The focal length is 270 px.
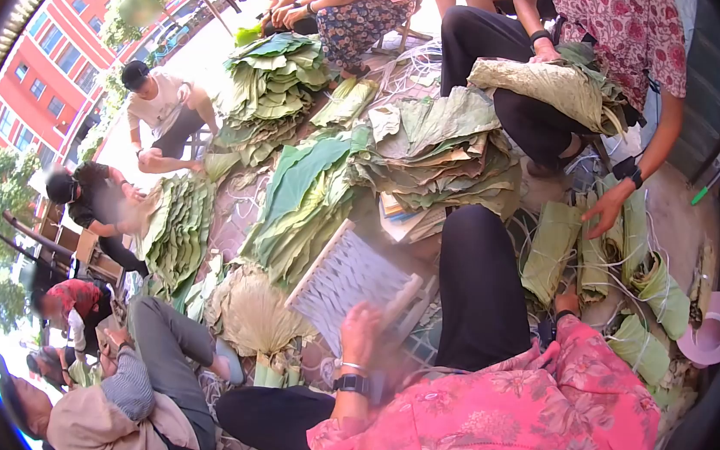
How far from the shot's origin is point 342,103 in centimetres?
108.8

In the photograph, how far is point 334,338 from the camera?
22.83 inches

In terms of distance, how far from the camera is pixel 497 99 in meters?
0.428

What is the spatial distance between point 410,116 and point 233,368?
1007 millimetres

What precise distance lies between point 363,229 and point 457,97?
45.2cm

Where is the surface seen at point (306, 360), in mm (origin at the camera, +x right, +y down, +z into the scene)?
(-168, 432, 756)

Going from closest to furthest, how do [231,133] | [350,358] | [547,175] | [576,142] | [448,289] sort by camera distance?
[448,289] → [350,358] → [576,142] → [547,175] → [231,133]

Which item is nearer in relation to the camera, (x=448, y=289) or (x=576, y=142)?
(x=448, y=289)

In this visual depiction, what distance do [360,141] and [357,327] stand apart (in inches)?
17.21

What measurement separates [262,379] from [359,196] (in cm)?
65.5

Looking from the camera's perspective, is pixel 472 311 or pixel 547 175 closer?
pixel 472 311

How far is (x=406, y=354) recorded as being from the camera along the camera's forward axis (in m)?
0.676

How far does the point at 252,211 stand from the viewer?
3.626 feet

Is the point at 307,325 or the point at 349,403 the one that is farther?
the point at 307,325

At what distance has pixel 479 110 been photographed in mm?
556

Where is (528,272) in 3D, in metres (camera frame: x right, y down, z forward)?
(0.437, 0.129, 0.585)

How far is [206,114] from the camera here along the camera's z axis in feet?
4.176

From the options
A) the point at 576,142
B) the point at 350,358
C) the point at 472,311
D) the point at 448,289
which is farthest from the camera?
the point at 576,142

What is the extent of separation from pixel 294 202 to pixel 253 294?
0.380 meters

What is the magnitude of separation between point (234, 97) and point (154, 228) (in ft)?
2.413

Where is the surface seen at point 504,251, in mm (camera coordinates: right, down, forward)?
(221, 43, 363)

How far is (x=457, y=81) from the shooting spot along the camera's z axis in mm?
691

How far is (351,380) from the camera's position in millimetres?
414
